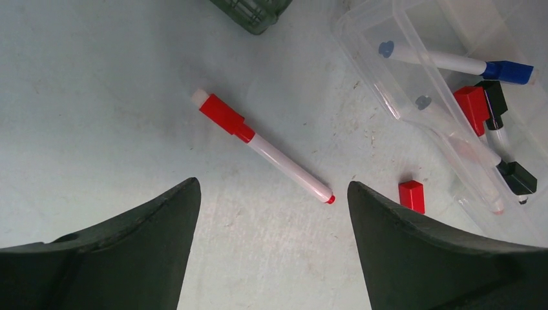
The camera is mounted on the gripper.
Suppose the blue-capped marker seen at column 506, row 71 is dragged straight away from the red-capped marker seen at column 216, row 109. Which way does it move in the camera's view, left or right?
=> right
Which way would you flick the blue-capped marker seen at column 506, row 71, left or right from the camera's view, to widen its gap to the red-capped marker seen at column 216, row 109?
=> right
